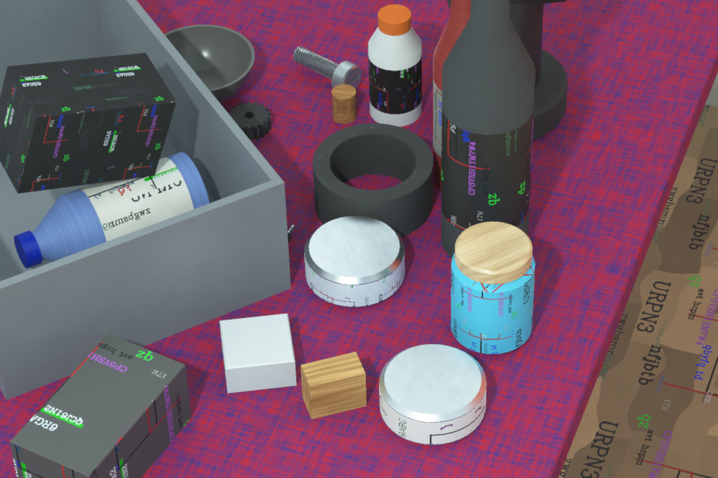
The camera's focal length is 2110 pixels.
the roll of tape width (feet)	0.3
the block at (333, 385) distance to camera (feet)	5.5
distance from camera to the cylinder at (344, 104) (feet)	6.4
